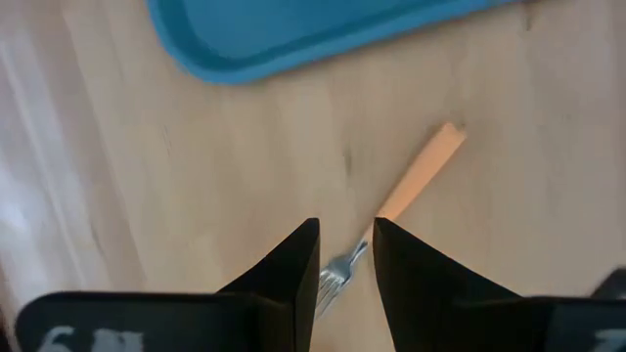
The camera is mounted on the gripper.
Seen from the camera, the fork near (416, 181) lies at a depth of 24.9 cm.
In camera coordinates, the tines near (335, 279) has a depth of 27.5 cm.
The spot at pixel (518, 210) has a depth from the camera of 23.7 cm.
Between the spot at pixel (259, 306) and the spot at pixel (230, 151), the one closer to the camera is the spot at pixel (259, 306).
